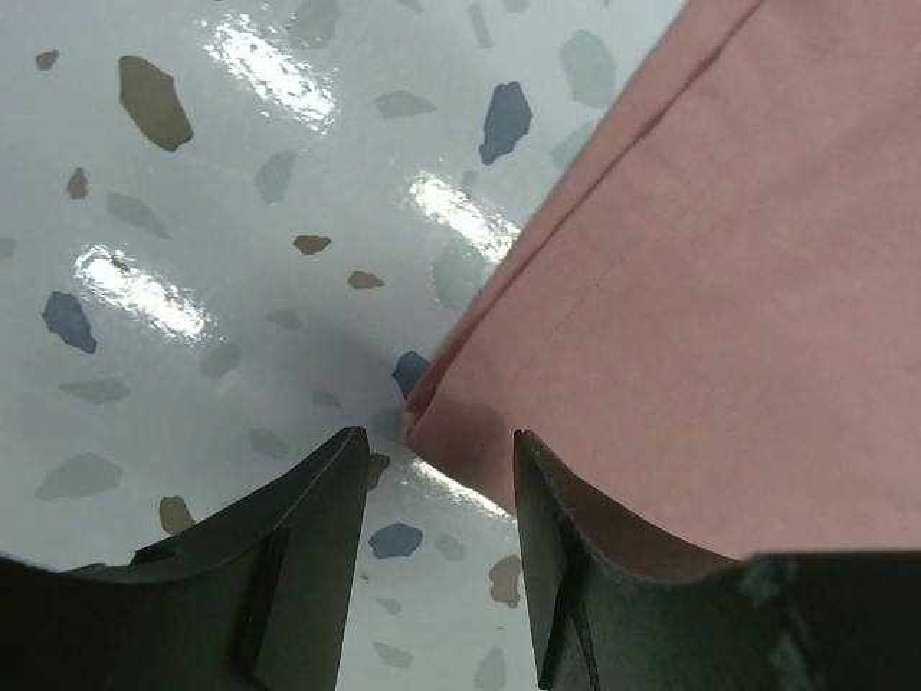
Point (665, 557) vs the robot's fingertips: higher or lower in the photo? lower
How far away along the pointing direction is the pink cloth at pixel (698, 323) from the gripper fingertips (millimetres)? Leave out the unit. 42
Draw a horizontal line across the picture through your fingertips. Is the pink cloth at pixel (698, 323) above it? yes
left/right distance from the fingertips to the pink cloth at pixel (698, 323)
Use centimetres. right: 8.0
